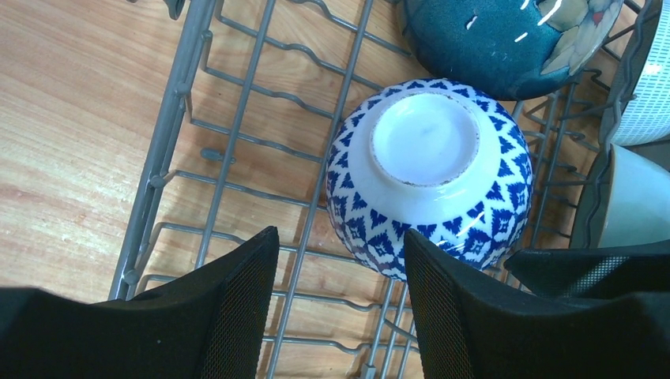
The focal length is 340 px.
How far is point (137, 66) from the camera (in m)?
0.176
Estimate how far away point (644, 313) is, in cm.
3.4
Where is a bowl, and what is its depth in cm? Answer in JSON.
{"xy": [429, 174], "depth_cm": 14.6}
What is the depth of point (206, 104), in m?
0.190
